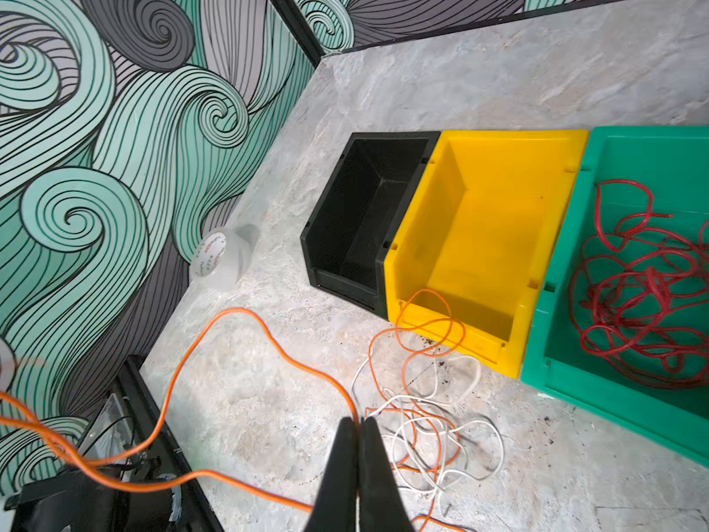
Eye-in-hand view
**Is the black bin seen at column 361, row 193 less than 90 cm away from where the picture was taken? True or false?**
true

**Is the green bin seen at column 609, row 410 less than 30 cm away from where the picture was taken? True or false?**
true

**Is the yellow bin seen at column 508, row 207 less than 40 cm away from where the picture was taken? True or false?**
true

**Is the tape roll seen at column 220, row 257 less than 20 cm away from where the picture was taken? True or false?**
false

